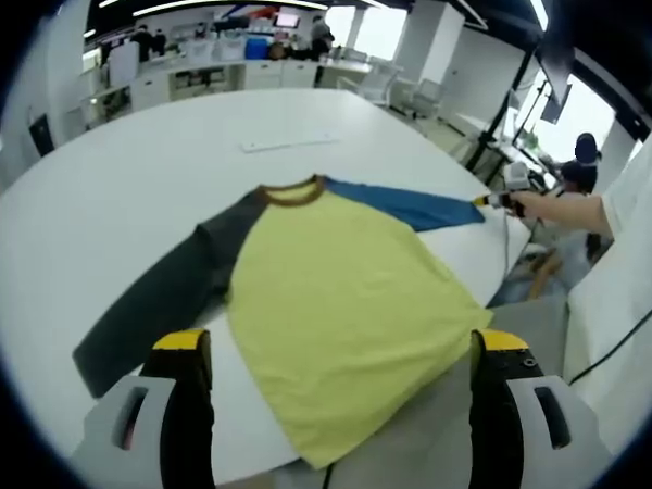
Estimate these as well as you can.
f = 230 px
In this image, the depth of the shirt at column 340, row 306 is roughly 0.30 metres.
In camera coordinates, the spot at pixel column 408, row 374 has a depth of 0.25 metres.
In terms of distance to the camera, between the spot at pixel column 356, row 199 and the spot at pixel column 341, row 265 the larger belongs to the spot at pixel column 356, row 199.
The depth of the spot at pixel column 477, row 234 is 0.48 metres.
